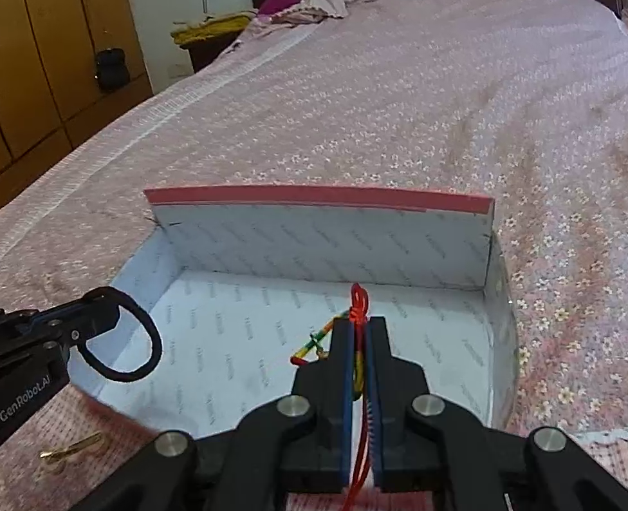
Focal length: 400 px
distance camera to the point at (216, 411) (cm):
23.9
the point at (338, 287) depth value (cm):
30.4
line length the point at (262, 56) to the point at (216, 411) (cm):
108.5
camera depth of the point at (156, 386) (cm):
26.1
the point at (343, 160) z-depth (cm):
45.1
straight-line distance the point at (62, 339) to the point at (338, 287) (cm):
20.3
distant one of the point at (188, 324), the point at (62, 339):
point at (188, 324)
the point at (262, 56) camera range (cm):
107.0
